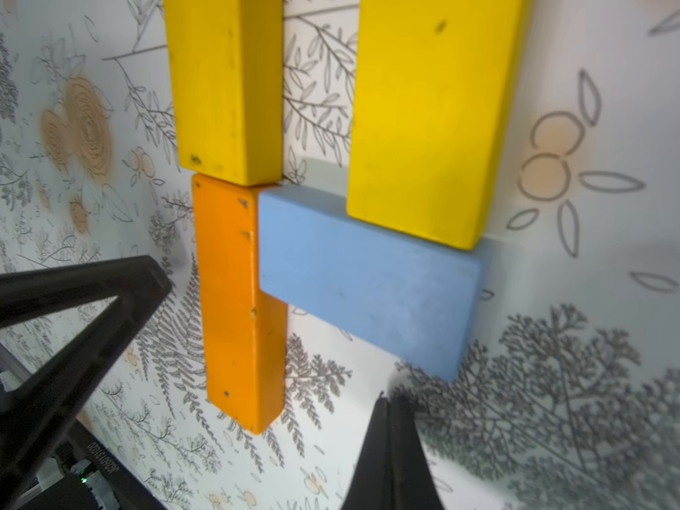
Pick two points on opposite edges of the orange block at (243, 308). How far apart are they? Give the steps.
Actual size ≈ 8.6 cm
Opposite edges: (235, 184), (252, 432)
Size in the image = sqrt((252 - 235)^2 + (432 - 184)^2) = 249 px
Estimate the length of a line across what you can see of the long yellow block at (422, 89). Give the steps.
Actual size ≈ 3.1 cm
Opposite edges: (356, 75), (508, 108)
Size in the image = sqrt((508 - 356)^2 + (108 - 75)^2) = 156 px
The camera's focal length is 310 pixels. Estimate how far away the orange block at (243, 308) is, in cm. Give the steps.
Distance = focal length * actual size / size in the image = 310 * 8.6 / 249 = 10.7 cm
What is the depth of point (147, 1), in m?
0.108
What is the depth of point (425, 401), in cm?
9.2
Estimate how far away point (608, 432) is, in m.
0.070
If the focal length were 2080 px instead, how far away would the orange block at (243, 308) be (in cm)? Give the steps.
Distance = focal length * actual size / size in the image = 2080 * 8.6 / 249 = 71.8 cm
